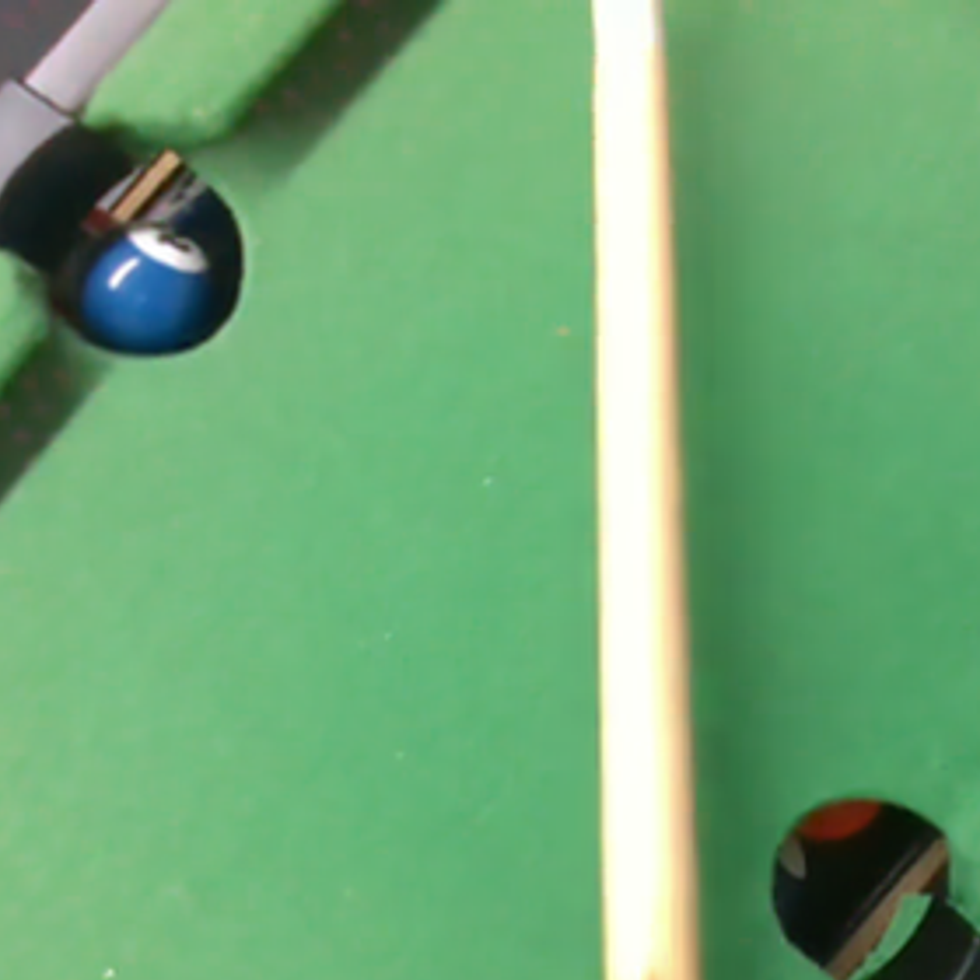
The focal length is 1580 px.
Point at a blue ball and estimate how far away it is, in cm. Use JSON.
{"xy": [152, 285], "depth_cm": 28.3}
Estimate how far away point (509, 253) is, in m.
0.286
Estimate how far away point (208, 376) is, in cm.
28.3
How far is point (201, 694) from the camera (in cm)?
28.6
